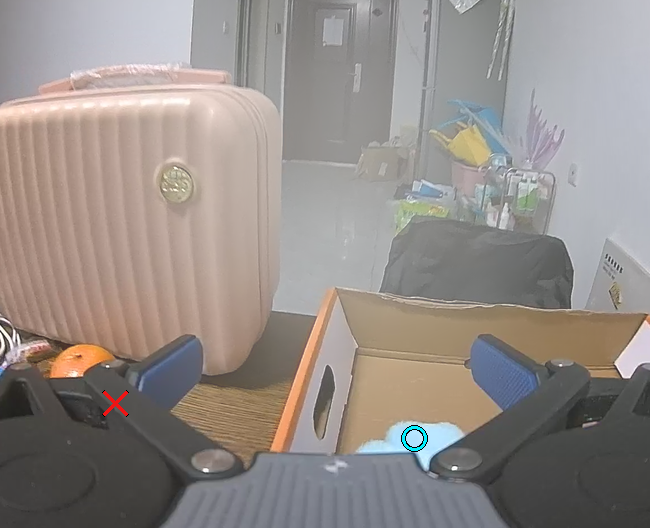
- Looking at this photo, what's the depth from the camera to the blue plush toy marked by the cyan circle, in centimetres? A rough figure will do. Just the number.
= 26
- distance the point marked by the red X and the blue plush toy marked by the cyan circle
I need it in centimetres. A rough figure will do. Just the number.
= 23
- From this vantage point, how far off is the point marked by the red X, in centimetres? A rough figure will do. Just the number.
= 8
